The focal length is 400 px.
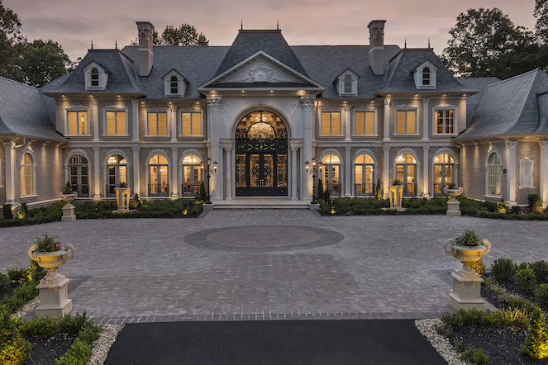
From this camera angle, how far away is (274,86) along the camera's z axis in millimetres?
25019

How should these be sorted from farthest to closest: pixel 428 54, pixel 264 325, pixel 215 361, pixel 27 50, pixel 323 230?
pixel 27 50
pixel 428 54
pixel 323 230
pixel 264 325
pixel 215 361

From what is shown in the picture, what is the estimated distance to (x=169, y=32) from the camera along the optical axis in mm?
47885

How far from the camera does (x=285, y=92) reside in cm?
2526

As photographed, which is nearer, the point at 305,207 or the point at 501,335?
the point at 501,335

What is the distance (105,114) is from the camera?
25965 millimetres

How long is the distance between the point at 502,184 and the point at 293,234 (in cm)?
1417

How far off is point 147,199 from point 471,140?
21.4 m

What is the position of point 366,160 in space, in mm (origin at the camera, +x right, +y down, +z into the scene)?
(6373, -1669, 27598)

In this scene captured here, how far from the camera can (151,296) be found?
9643 mm

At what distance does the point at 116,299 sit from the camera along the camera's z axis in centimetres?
950

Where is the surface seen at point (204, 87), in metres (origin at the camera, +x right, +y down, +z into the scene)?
(-4.50, -6.21, 24.97)

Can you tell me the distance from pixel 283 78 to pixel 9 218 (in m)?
17.5

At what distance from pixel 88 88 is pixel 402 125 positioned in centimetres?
2119

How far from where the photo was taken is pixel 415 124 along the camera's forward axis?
2698 cm

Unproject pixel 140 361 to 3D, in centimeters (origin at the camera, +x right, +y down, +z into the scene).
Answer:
(-225, 297, 690)

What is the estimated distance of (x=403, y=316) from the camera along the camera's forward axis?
8.60 meters

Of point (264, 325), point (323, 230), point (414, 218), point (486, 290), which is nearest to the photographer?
point (264, 325)

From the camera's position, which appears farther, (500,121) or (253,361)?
(500,121)

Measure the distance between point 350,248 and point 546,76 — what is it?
19889mm

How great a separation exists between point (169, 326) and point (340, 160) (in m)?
21.1

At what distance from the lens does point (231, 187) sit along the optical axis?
26.0 metres
